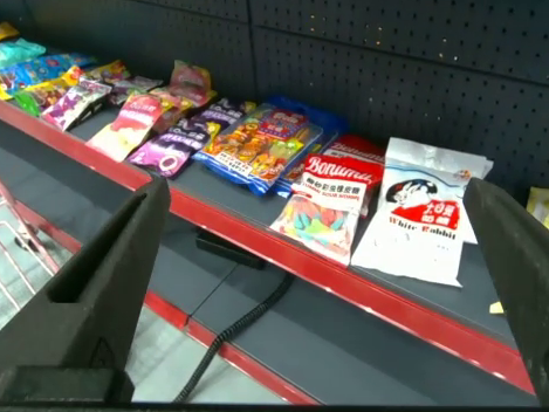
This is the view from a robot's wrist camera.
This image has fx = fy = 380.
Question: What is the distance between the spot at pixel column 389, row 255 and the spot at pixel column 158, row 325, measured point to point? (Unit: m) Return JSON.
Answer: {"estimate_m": 0.738}

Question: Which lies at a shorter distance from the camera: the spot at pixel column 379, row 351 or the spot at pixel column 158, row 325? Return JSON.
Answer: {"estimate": "spot at pixel column 379, row 351"}

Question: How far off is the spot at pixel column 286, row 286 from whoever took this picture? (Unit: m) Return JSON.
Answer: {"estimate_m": 0.962}

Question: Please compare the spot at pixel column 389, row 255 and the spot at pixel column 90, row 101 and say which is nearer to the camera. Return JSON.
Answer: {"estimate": "spot at pixel column 389, row 255"}

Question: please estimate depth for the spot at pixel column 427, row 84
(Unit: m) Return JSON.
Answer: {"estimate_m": 0.601}

